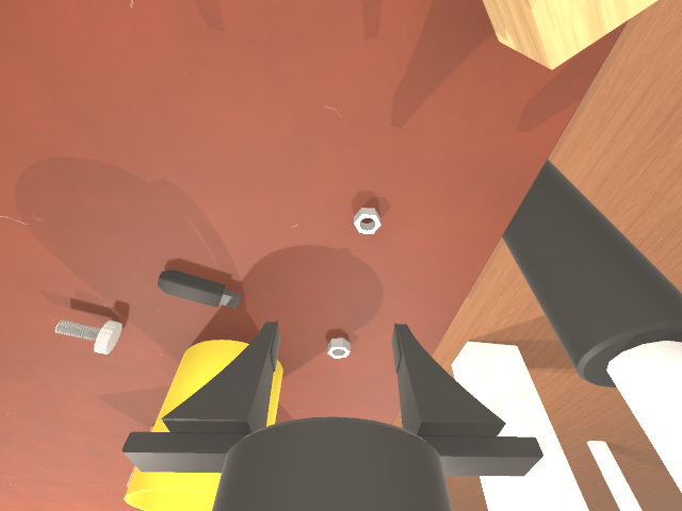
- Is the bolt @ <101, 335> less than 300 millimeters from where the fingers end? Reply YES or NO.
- YES
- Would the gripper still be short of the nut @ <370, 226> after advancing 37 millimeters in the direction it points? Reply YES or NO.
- YES
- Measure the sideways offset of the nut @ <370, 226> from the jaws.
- 18 millimeters right
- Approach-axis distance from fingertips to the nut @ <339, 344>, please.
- 67 millimeters
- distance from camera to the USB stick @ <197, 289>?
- 213 millimeters
